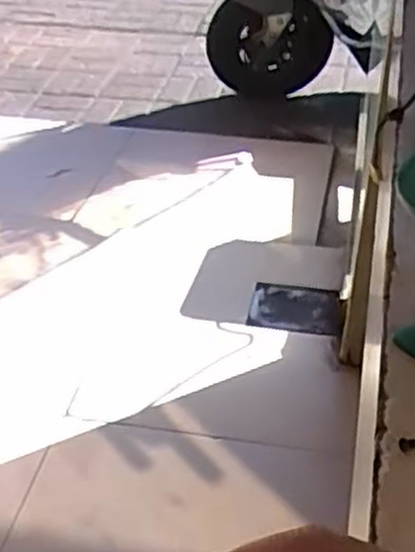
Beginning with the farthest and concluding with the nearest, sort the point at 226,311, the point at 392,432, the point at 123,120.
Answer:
the point at 123,120, the point at 226,311, the point at 392,432

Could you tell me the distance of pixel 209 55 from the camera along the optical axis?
2.129 metres

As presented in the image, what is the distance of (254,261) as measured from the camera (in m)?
1.546

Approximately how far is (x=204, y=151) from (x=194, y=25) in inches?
26.65

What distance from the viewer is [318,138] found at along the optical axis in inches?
81.16

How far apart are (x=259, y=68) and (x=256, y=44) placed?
0.112 meters

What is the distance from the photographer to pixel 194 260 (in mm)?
1582

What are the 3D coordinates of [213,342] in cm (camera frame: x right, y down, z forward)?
(1.2, 12.7, 143.4)

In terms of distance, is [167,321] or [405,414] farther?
[167,321]

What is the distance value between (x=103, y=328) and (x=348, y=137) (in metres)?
0.906

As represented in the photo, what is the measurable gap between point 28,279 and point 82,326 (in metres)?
0.144

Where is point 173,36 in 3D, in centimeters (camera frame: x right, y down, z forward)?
(-10.3, -74.5, 247.2)

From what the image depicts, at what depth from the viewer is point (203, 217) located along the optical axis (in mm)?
1701

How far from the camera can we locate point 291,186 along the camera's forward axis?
182.0cm

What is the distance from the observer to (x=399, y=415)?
0.918 feet

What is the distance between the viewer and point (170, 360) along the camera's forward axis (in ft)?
4.794

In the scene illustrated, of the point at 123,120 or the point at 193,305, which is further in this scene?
the point at 123,120

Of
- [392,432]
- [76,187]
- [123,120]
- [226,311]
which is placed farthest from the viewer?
[123,120]

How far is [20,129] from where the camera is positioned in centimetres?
195.4

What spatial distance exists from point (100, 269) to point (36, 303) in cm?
14.3

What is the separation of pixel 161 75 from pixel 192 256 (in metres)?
0.779

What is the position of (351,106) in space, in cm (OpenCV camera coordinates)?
(38.2, -44.7, 206.0)
